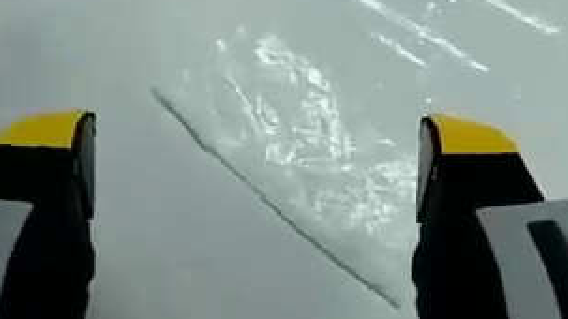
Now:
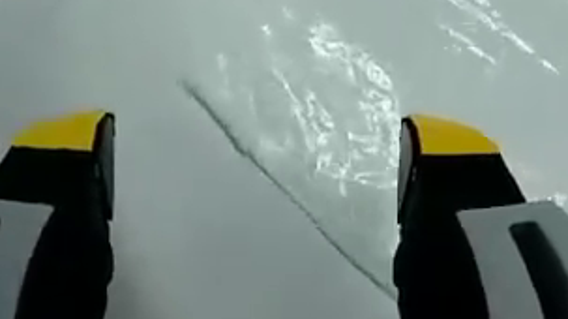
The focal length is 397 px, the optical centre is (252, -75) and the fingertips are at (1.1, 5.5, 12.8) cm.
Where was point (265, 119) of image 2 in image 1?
[222, 118]
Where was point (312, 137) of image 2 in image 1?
[261, 132]
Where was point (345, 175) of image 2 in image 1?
[291, 161]
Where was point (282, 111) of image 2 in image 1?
[236, 111]
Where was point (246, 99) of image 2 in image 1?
[206, 103]
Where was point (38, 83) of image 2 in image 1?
[23, 98]
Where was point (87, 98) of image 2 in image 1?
[66, 104]
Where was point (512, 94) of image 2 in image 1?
[446, 96]
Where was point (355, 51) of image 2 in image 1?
[297, 59]
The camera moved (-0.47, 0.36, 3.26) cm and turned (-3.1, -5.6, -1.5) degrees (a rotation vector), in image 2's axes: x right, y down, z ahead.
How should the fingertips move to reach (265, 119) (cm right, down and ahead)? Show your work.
Same point in image 1: (222, 118)
Lens distortion: too large to triangulate
Depth by eye ~ 16.1 cm
Right of the camera ~ 0.5 cm
Down from the camera ~ 8.6 cm
Offset = (right, down, depth) - fingertips = (0.5, 8.6, 16.1) - (1.1, 5.5, 12.8) = (-0.6, 3.1, 3.3) cm
Between the fingers? no
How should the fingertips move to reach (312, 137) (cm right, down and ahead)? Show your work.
Same point in image 1: (261, 132)
Lens distortion: noticeable, but triangulation still works here
Corrected for the turn = (261, 132) rotated by (3.1, 5.6, 1.5) degrees = (294, 107)
Shift in y = 107 - 137 = -30 px
Pixels from centre = 107 - (-75) = 182 px
Depth = (focal length * move down - pixels from centre * move ahead) / shift = (397 * 0.36 - 182 * 3.26) / (-30) = (142.92 - 593.32) / (-30) = -450.4 / (-30) = 15.0 cm
Right of the camera ~ 2.5 cm
Down from the camera ~ 9.0 cm
Offset = (right, down, depth) - fingertips = (2.5, 9.0, 15.0) - (1.1, 5.5, 12.8) = (1.4, 3.5, 2.2) cm
Between the fingers? no
